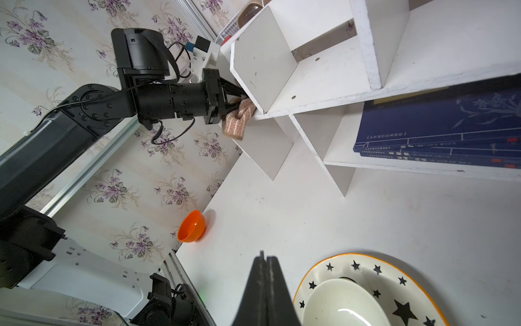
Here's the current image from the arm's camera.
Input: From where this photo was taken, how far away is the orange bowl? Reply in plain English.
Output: It's roughly 69.3 centimeters from the lens.
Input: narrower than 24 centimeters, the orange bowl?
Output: Yes.
